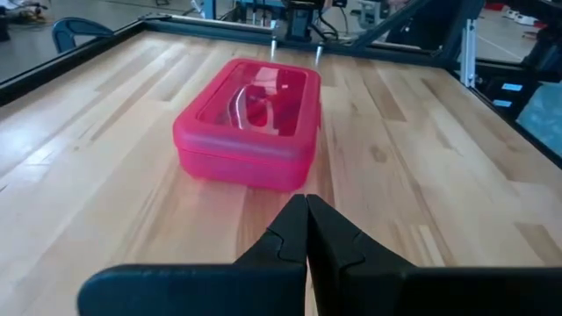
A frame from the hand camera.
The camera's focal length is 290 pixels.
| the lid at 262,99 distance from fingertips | 30.0 cm. |
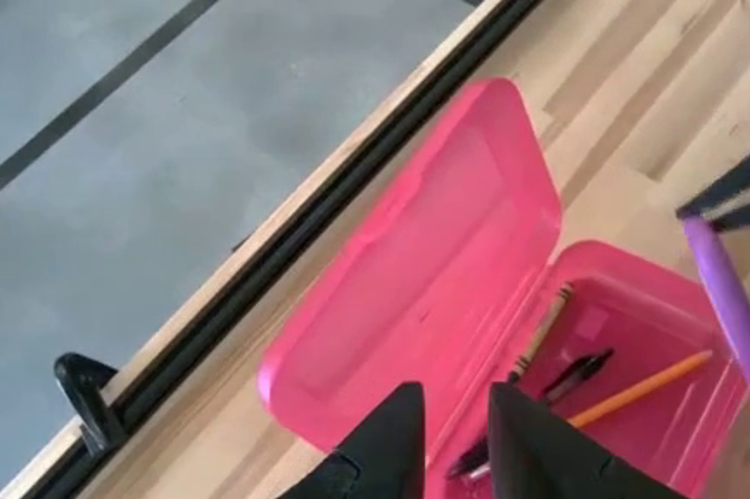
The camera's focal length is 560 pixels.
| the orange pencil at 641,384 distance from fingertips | 31.7 cm. |
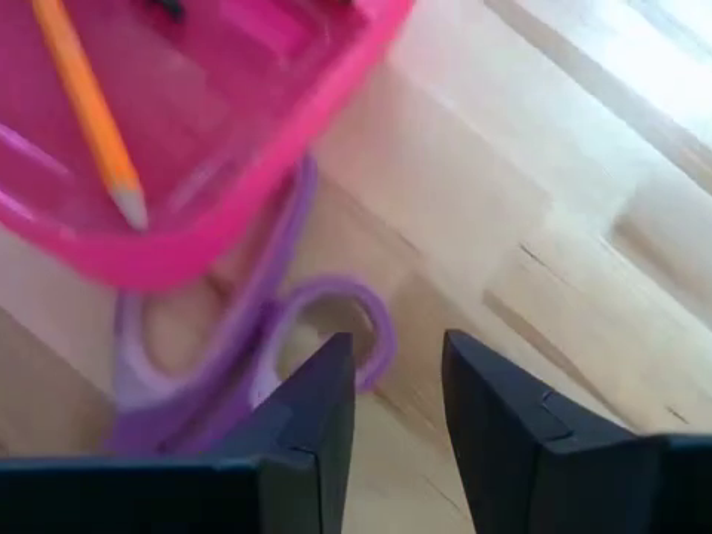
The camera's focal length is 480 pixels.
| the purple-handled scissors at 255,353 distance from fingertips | 4.0 cm. |
